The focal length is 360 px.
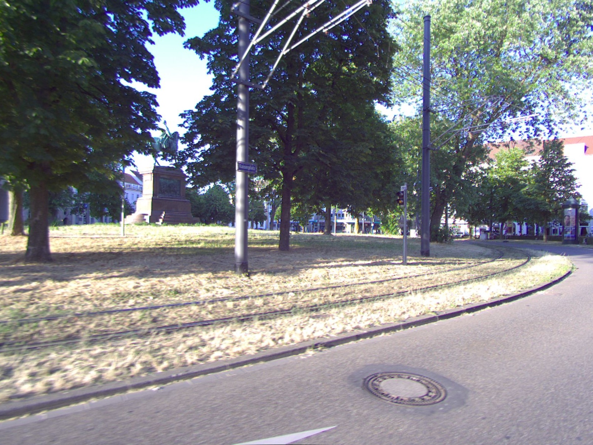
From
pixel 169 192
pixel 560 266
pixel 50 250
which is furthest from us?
pixel 169 192

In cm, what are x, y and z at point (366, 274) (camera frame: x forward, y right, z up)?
(1159, 221, -157)

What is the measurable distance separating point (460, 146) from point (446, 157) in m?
1.47

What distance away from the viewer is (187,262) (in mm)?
10832

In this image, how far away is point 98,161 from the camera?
31.9ft

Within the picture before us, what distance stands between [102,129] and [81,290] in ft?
20.8

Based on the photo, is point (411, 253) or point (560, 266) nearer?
point (560, 266)

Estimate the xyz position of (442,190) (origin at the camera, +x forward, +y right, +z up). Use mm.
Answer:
(27790, 10993, 2329)

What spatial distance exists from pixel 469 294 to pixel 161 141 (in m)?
35.5

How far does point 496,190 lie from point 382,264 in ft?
162

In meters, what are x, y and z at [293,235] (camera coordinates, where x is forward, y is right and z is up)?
(24.70, -0.23, -0.86)

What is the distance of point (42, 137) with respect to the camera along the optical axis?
8.91 metres

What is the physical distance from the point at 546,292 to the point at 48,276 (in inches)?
476

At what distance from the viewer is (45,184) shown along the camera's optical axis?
9.77m

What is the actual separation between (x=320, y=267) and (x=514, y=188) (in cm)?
5332

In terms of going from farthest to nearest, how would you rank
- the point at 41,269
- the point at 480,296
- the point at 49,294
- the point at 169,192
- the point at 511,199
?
1. the point at 511,199
2. the point at 169,192
3. the point at 41,269
4. the point at 480,296
5. the point at 49,294

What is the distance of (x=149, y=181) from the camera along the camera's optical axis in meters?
36.5

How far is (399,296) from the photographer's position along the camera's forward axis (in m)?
7.93

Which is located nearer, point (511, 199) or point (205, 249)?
point (205, 249)

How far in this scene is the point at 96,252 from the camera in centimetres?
1220

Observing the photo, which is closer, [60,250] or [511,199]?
[60,250]

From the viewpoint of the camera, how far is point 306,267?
11314 millimetres

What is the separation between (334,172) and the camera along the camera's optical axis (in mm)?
14783
